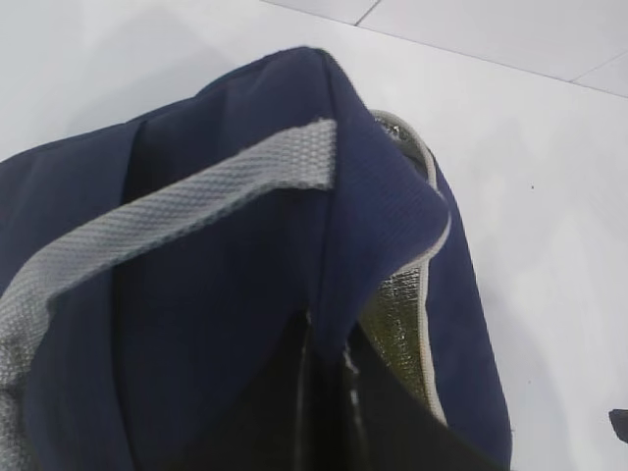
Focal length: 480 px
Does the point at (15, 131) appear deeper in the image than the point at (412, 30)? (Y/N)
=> N
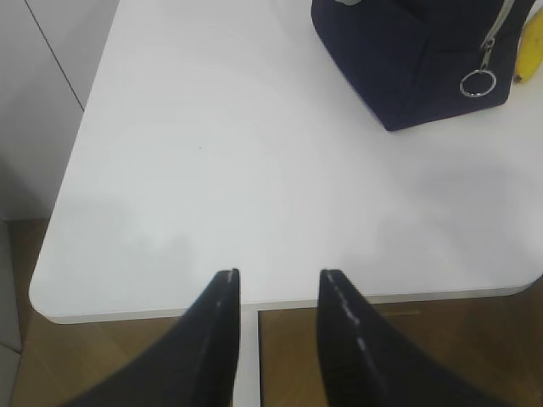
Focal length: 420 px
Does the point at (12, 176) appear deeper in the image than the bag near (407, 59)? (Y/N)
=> Y
